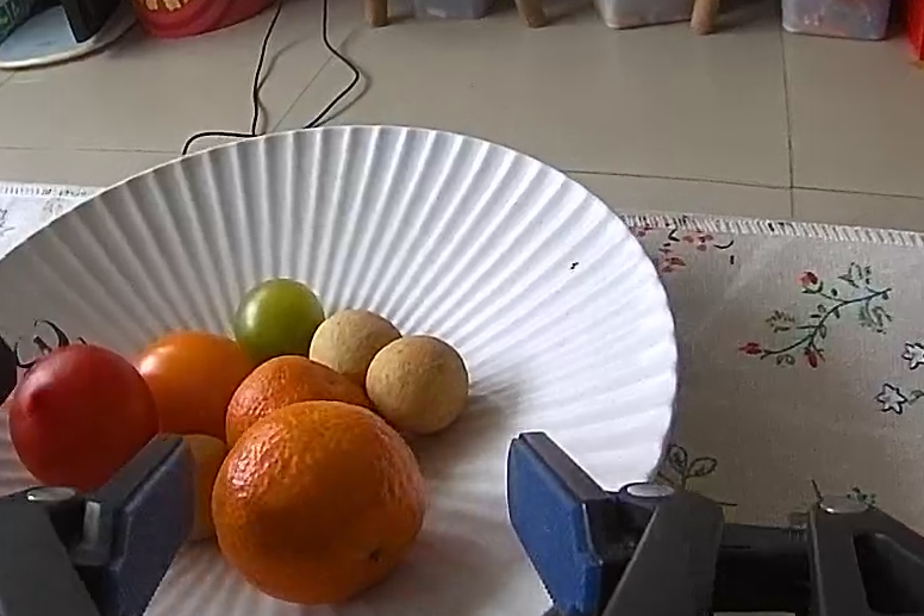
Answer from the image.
With one ping from a sonar on the camera, would it pick up the echo off the green fruit at (281, 316) before the one off the big orange at (320, 492)?
no
Turned upside down by a half turn, would the image show the green fruit at (281, 316) in its right half?
yes
Suppose the photo fades out column by column, beginning on the right. Is the red tomato at (82, 412) gone before the middle of the picture?
no
If this photo were converted to a disparity image with closer points shown lighter, which would be darker, the big orange at (320, 492) or the green fruit at (281, 316)?
the green fruit
If the arm reached for the image centre instead of the red tomato at (82, 412), which way would it need to shift to reach the red tomato at (82, 412), left or right?
left
